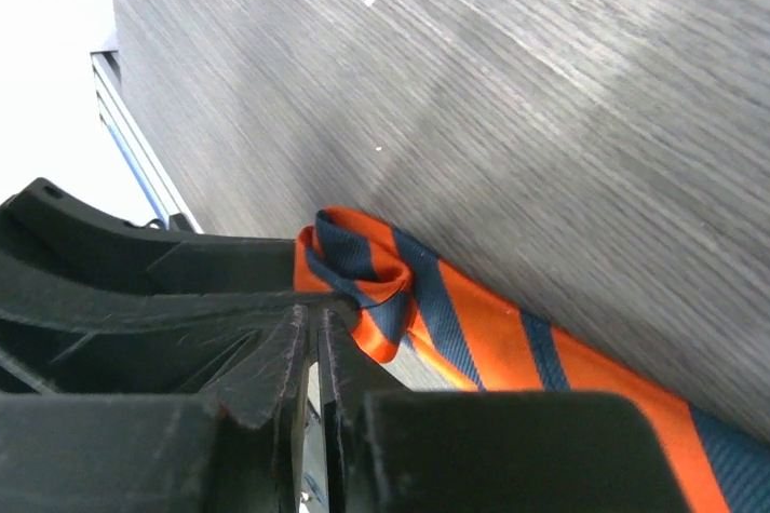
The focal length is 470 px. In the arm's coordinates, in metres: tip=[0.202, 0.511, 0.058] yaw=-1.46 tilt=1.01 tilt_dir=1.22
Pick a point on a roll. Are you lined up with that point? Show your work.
Roll: at (355, 266)
Going straight down, the gripper lands at: (359, 297)
Offset right in the image ≈ -0.012 m
Offset up in the image ≈ 0.003 m
Image right, in the arm's axes = (cos(yaw), sin(yaw)) = (cos(-1.46), sin(-1.46)) = (0.111, -0.994)
Image up, in the arm's axes = (-sin(yaw), cos(yaw)) = (0.994, 0.111)
Move = offset right × image right + offset up × image up = -0.012 × (0.111, -0.994) + 0.003 × (0.994, 0.111) = (0.002, 0.012) m
Goal = tip + move = (0.202, 0.511) + (0.002, 0.012) = (0.204, 0.523) m
Distance to move = √(0.002² + 0.012²) = 0.012 m
Lined up (within 0.02 m)? 0.012 < 0.02, so yes
